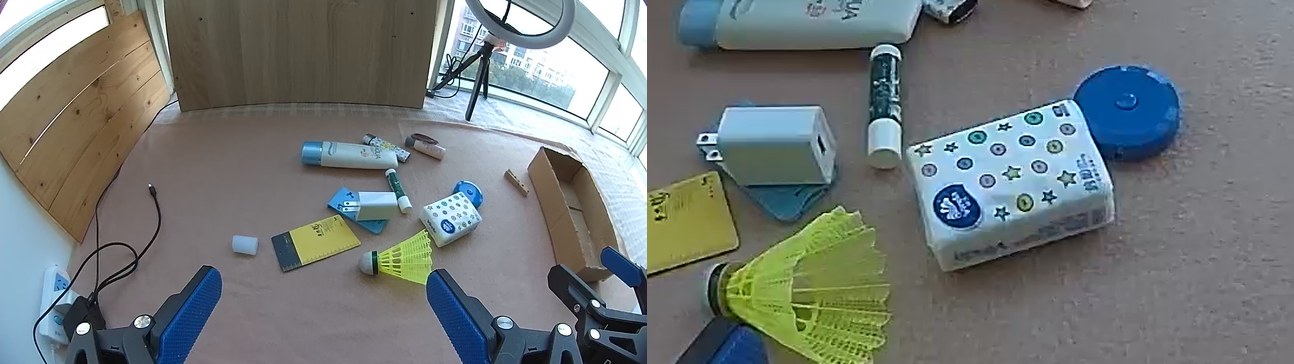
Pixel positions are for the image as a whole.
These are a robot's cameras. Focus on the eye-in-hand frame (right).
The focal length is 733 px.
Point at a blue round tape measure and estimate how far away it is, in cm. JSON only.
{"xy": [1127, 108], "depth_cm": 32.2}
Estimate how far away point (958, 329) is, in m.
0.270
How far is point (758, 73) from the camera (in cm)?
37.0
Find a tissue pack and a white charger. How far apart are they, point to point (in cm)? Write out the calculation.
Tissue pack: at (1015, 185), depth: about 28.0 cm
White charger: at (773, 144), depth: about 29.0 cm
Offset in the image plane: about 10.5 cm
Depth offset = 29.0 - 28.0 = 1.0 cm
Total distance = sqrt(offset in the image plane^2 + depth offset^2) = sqrt(10.5^2 + 1.0^2) = 10.5 cm
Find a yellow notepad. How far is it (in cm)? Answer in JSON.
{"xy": [655, 236], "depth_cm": 30.0}
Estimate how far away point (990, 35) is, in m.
0.378
